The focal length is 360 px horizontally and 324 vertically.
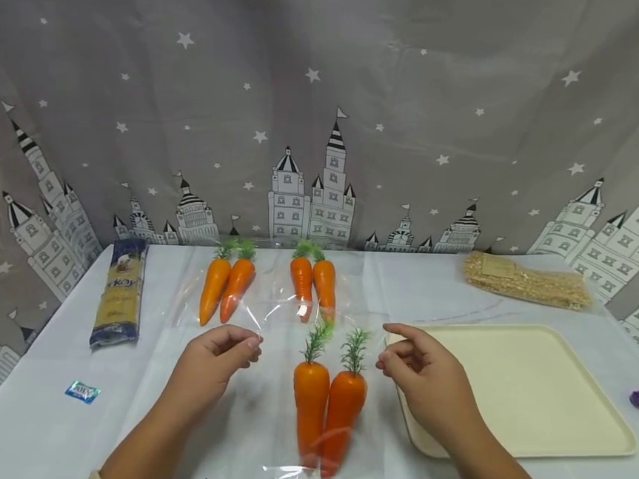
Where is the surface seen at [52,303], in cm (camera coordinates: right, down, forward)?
(-46.7, 12.6, 59.7)

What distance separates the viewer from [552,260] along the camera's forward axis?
0.800 m

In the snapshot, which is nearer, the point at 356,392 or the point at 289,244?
the point at 356,392

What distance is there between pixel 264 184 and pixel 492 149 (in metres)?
0.423

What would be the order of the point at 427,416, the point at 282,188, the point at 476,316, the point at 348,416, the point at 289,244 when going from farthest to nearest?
the point at 289,244 → the point at 282,188 → the point at 476,316 → the point at 348,416 → the point at 427,416

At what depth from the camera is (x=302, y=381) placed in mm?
432

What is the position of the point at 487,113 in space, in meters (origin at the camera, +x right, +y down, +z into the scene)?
(0.255, -0.215, 0.560)

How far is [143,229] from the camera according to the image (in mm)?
760

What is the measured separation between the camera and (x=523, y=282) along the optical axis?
2.314 ft

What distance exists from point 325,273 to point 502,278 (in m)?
0.339

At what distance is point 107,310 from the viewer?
0.582 metres

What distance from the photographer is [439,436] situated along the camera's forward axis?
0.385m

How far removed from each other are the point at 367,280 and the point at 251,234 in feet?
0.939

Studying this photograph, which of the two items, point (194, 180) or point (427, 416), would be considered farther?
point (194, 180)

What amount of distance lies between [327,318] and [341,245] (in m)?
0.240

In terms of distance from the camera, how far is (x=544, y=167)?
649 mm

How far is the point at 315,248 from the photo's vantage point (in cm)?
76.0

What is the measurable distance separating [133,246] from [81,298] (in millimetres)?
145

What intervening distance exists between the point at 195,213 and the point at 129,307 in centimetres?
25.1

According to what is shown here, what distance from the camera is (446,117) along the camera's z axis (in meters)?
0.573

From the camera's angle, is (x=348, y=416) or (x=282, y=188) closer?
(x=348, y=416)

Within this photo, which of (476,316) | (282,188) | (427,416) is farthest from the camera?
(282,188)

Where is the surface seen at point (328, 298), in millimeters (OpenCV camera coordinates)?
(15, 119, 660)
